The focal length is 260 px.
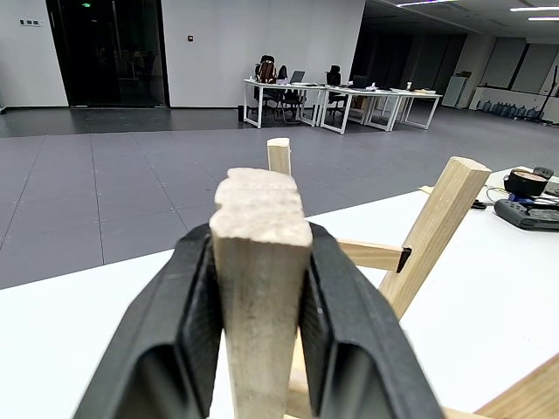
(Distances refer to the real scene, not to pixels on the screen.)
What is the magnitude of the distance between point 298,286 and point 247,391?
52 millimetres

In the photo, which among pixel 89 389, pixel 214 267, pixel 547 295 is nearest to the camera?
pixel 89 389

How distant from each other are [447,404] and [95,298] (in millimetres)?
436

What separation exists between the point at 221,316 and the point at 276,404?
0.049m

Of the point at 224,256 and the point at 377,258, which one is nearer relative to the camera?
the point at 224,256

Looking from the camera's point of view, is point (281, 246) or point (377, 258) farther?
point (377, 258)

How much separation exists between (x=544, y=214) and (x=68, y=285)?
0.977 metres

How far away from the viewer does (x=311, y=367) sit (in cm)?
6.5

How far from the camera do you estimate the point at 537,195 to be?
0.702m

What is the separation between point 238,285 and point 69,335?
353 mm

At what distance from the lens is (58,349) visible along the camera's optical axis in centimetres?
29.1

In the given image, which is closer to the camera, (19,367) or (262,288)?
(262,288)

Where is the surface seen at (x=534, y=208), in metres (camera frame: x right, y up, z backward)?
(0.644, 0.027, -0.656)

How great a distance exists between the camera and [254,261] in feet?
0.206

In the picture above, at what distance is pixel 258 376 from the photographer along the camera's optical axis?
0.087 m

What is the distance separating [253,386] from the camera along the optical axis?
9.0cm

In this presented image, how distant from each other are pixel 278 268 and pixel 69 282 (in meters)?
0.435

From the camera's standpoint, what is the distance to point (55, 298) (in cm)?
34.9

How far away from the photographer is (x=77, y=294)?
1.176 ft

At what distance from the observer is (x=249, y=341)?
7.8 centimetres

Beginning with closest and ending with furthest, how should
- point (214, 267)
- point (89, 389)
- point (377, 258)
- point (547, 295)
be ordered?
point (89, 389), point (214, 267), point (377, 258), point (547, 295)

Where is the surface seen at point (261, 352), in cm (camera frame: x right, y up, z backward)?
(-0.4, -4.0, -8.0)

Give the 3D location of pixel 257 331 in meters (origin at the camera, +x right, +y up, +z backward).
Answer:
(-0.005, -0.032, -0.075)
